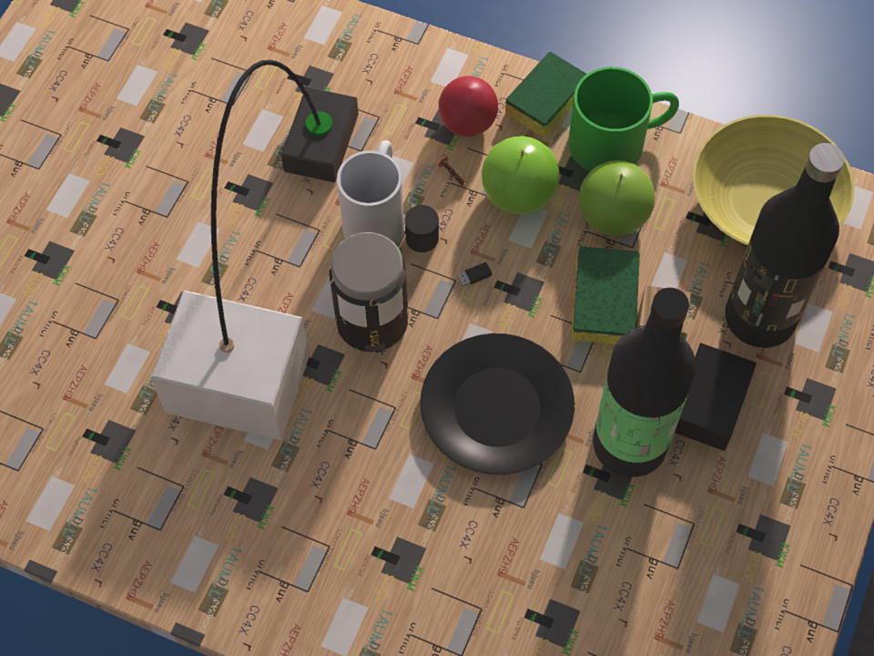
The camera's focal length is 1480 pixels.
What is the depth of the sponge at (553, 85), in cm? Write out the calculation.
True span ~ 9.0 cm
Edge pixels: (521, 122), (572, 65)
Span in the image = sqrt((572 - 521)**2 + (122 - 65)**2) = 76 px
Distance = focal length * true span / span in the image = 1480 * 9.0 / 76 = 175.3 cm
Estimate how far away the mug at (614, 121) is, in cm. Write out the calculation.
True span ~ 11.5 cm
Edge pixels: (588, 169), (639, 76)
Span in the image = sqrt((639 - 588)**2 + (169 - 76)**2) = 106 px
Distance = focal length * true span / span in the image = 1480 * 11.5 / 106 = 160.6 cm
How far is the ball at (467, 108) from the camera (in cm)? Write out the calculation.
True span ~ 6.5 cm
Edge pixels: (467, 76), (467, 136)
Span in the image = 136 - 76 = 60 px
Distance = focal length * true span / span in the image = 1480 * 6.5 / 60 = 160.3 cm
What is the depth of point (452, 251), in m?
1.596
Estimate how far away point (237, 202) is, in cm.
162.5
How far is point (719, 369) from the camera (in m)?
1.491
